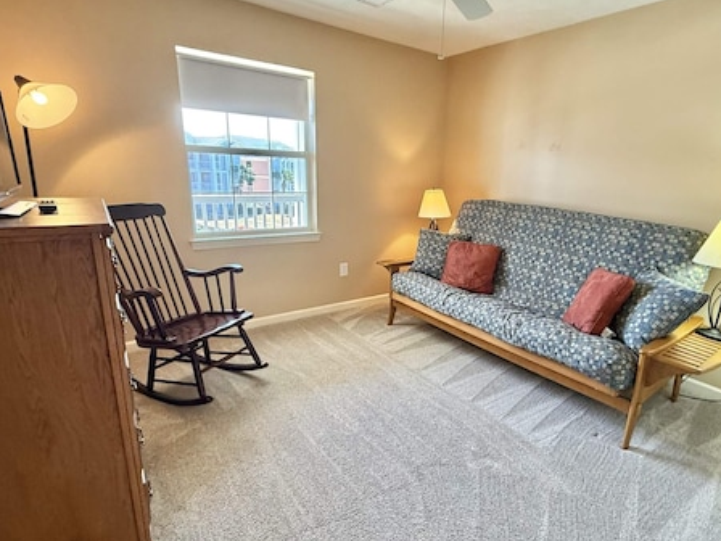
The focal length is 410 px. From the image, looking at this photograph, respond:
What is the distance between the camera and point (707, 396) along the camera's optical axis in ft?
7.54

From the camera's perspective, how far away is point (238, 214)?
333 cm

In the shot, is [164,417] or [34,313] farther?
[164,417]

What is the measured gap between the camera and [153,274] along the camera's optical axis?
9.61 feet

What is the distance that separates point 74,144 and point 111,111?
283 millimetres

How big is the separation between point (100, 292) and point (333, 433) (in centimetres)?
129

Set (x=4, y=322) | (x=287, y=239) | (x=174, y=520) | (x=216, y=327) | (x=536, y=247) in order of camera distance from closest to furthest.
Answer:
(x=4, y=322), (x=174, y=520), (x=216, y=327), (x=536, y=247), (x=287, y=239)

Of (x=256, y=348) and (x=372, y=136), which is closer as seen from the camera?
(x=256, y=348)

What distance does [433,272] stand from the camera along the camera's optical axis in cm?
331

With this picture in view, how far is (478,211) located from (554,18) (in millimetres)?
1450

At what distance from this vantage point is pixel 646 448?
189 centimetres

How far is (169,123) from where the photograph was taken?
9.51 feet

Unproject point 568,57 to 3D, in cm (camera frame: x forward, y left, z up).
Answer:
(289, -154, 155)

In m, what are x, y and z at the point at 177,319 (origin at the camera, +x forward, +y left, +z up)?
(2.55, 1.03, -0.29)

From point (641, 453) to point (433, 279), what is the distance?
1.79 meters

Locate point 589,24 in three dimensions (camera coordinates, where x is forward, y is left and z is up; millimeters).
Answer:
(2727, -1602, 1698)

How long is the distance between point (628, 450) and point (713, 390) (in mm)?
940

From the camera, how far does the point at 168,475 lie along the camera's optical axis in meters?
1.85

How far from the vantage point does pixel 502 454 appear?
1.89 m

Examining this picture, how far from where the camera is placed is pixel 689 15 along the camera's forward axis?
7.30 feet

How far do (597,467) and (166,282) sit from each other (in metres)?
2.77

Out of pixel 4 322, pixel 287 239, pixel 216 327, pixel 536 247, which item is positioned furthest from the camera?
pixel 287 239

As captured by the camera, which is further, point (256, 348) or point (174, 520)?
point (256, 348)
